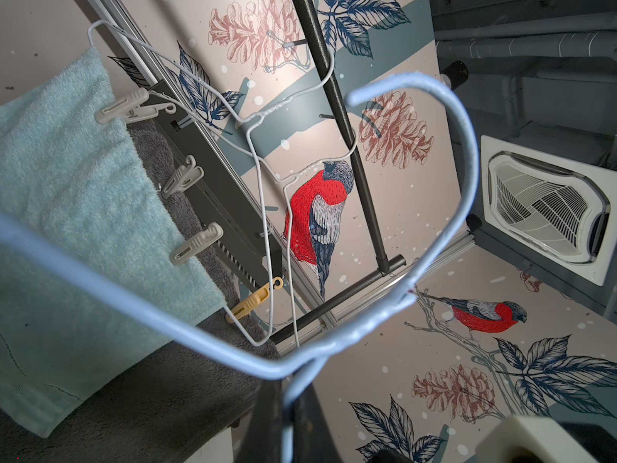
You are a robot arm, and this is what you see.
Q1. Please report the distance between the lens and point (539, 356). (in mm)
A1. 625 mm.

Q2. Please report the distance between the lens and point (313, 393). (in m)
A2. 0.080 m.

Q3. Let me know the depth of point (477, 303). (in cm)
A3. 76.2 cm.

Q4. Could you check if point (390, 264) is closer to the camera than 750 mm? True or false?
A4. True.

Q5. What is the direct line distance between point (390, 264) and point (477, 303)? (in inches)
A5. 16.9 in.

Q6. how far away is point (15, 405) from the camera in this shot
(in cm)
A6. 25.7 cm.

